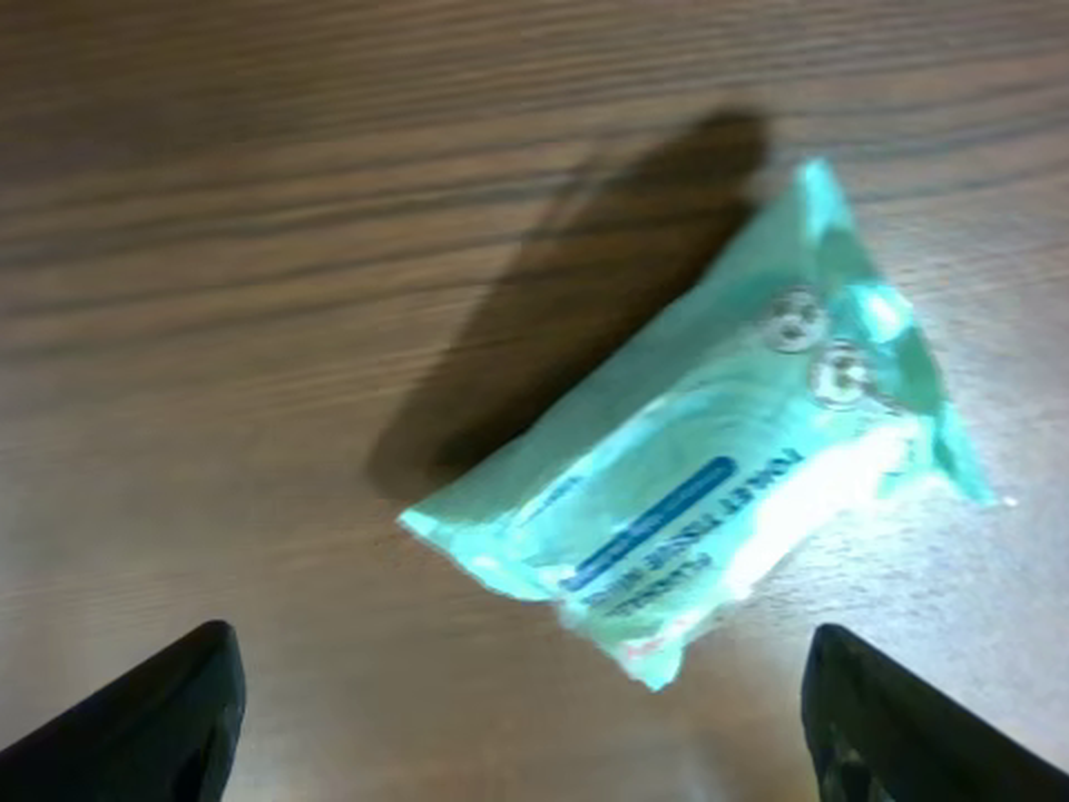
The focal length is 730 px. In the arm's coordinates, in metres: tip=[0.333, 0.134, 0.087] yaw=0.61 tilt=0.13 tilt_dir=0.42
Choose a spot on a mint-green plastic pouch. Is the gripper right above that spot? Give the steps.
Mint-green plastic pouch: pixel (760, 415)
Spot straight below the gripper: (466, 368)
Error right in the image: about 0.055 m
Error up in the image: about 0.008 m (as if seen from straight overhead; perspective puts the point's pixel below the landing spot)
Image right, in the arm's axes = (cos(yaw), sin(yaw)) = (cos(0.61), sin(0.61)) = (0.820, 0.573)
Image up, in the arm's axes = (-sin(yaw), cos(yaw)) = (-0.573, 0.820)
Move = error right * image right + error up * image up = 0.055 * (0.820, 0.573) + 0.008 * (-0.573, 0.820) = (0.041, 0.038) m
Target = tip + move = (0.333, 0.134) + (0.041, 0.038) = (0.374, 0.172) m
Distance to move = sqrt(0.041^2 + 0.038^2) = 0.056 m
Lined up (within 0.02 m)? 0.056 >= 0.02, so no
